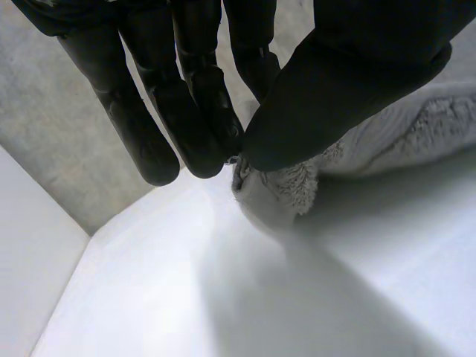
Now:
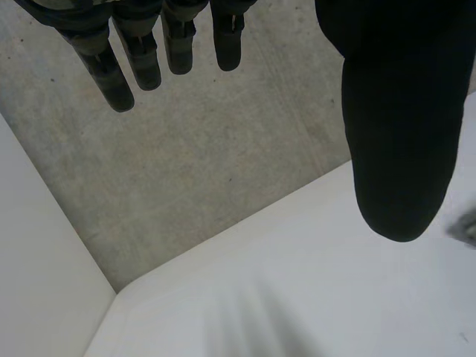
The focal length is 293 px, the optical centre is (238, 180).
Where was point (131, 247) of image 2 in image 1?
[98, 187]
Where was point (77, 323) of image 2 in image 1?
[49, 266]
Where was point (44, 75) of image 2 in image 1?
out of view
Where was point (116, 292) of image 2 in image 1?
[90, 236]
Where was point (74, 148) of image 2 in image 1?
[5, 79]
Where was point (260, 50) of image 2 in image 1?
out of view
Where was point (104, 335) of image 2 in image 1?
[81, 274]
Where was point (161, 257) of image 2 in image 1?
[133, 194]
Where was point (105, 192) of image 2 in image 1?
[56, 129]
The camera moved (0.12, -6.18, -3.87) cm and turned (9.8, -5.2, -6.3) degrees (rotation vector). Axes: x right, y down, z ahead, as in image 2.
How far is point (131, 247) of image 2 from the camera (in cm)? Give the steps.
Same point in image 1: (98, 187)
Lens distortion: small
Corrected for the turn = (98, 187) rotated by (-9.8, 5.2, 6.3) degrees = (125, 223)
Disparity in y = 223 − 247 = -24 px
Pixels from centre = 223 − 180 = 43 px
Depth = (focal length × move down − pixels from centre × move ahead) ÷ disparity = (293 × (-6.18) − 43 × (-3.87)) ÷ (-24) = (-1810.74 − (-166.41)) ÷ (-24) = -1644.33 ÷ (-24) = 68.5 cm
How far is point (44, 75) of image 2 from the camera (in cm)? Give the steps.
Same point in image 1: out of view, so can't triangulate
Estimated depth ≈ 61.0 cm
